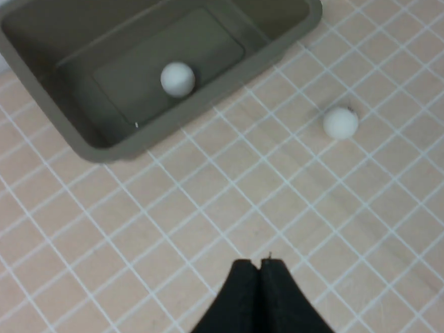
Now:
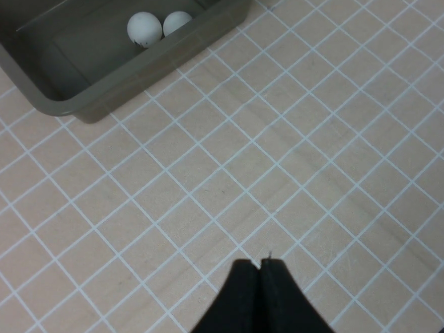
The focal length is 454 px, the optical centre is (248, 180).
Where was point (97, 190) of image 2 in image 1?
[133, 228]
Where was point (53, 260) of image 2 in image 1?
[88, 296]
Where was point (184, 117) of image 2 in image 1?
[219, 156]
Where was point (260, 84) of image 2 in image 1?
[295, 124]
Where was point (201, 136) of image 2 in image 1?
[235, 175]
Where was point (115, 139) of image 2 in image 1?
[151, 176]
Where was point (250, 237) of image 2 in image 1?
hidden
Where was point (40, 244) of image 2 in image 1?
[76, 280]
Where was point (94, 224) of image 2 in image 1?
[129, 262]
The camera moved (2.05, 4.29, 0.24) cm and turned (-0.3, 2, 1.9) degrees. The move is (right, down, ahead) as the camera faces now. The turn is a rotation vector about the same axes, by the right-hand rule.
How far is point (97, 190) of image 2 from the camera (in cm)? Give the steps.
Match in image 1: (133, 228)
Lens distortion: small
Without the rotation = (133, 228) rotated by (0.3, -2, -1.9) degrees = (118, 230)
Parallax in y = 230 - 190 = 40 px
Pixels from centre = 230 - 180 = 50 px
Depth = (focal length * move down - pixels from centre * move ahead) / parallax = (454 * 4.29 - 50 * 0.24) / 40 = (1947.66 - 12) / 40 = 1935.66 / 40 = 48.4 cm
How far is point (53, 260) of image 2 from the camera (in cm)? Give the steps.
Match in image 1: (88, 296)
Lens distortion: small
Without the rotation = (88, 296) rotated by (0.3, -2, -1.9) degrees = (74, 301)
Parallax in y = 301 - 260 = 41 px
Pixels from centre = 301 - 180 = 121 px
Depth = (focal length * move down - pixels from centre * move ahead) / parallax = (454 * 4.29 - 121 * 0.24) / 41 = (1947.66 - 29.04) / 41 = 1918.62 / 41 = 46.8 cm
